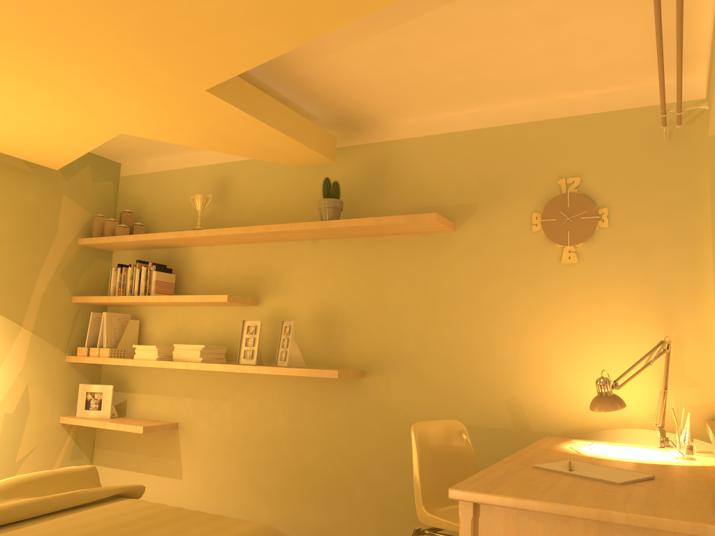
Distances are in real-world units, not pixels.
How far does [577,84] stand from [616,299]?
1053 mm

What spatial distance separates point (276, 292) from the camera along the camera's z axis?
3.81 meters

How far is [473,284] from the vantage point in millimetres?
3254

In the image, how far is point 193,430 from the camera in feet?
13.0

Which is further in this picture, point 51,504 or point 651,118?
point 651,118

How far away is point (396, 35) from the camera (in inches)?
103

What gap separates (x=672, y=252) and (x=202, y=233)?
256 cm

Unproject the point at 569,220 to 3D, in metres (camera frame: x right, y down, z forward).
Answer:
(1.05, -0.23, 3.05)

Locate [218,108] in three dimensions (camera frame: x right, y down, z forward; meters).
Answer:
(-0.63, -0.73, 2.84)

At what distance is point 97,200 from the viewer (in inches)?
174

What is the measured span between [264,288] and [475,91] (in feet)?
5.65

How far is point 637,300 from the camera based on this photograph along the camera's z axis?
288 centimetres

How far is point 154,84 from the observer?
2605 mm

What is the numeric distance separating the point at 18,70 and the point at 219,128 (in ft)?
2.98

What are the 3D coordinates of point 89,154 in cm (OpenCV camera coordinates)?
(-189, -80, 437)

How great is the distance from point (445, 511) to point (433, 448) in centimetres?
26

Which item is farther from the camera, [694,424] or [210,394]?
[210,394]

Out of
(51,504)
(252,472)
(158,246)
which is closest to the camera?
(51,504)

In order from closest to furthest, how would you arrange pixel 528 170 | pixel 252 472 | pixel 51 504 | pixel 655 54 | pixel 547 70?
1. pixel 51 504
2. pixel 655 54
3. pixel 547 70
4. pixel 528 170
5. pixel 252 472

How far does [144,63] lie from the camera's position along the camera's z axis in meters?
2.41

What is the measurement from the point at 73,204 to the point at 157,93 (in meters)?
1.91

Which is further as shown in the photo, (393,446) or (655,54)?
(393,446)

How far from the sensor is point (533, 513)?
5.22ft
